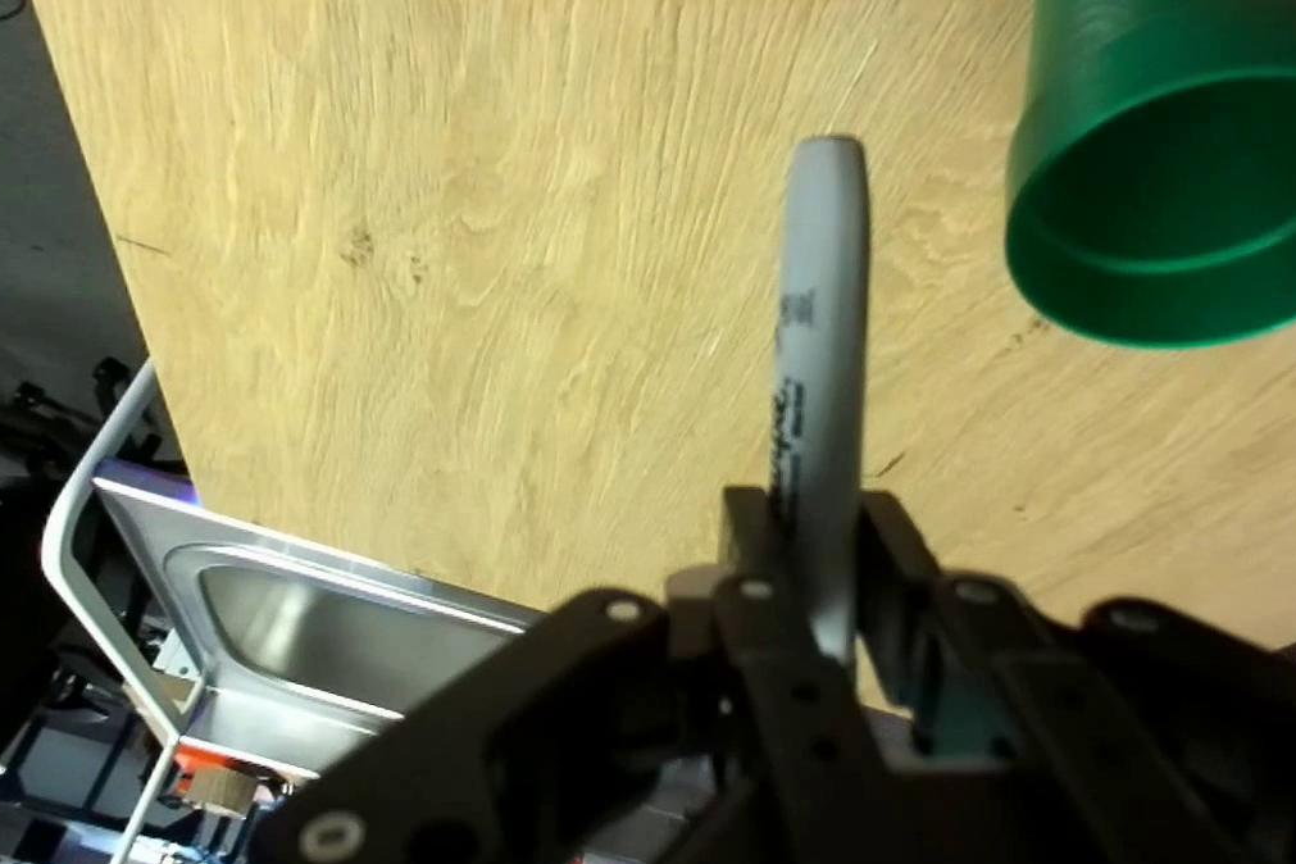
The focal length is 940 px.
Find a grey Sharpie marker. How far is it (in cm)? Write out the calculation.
Pixel: (828, 209)
Opposite edges: (773, 398), (863, 401)
Span in the image = sqrt((863 - 773)^2 + (401 - 398)^2) = 90 px
Real span ≈ 1.4 cm
Distance from the camera = focal length * real span / span in the image = 940 * 1.4 / 90 = 14.6 cm
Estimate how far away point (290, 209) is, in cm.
40.3
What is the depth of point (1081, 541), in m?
0.476
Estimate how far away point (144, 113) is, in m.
0.375
